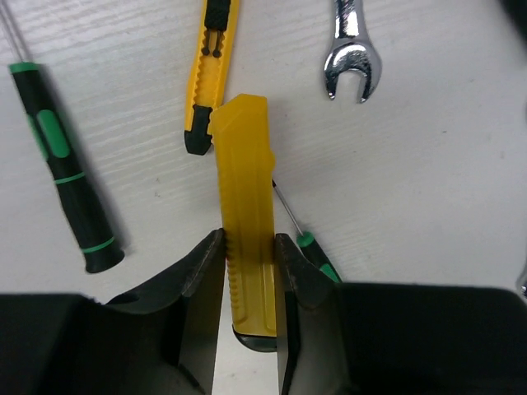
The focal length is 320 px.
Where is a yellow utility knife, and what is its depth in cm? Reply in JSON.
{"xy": [244, 189], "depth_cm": 13.2}
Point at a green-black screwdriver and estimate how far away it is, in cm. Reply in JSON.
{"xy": [62, 164], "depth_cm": 14.1}
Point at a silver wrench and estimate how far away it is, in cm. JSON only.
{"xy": [350, 49], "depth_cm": 14.8}
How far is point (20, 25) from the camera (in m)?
0.129
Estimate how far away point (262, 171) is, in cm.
13.0
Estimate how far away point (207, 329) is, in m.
0.100
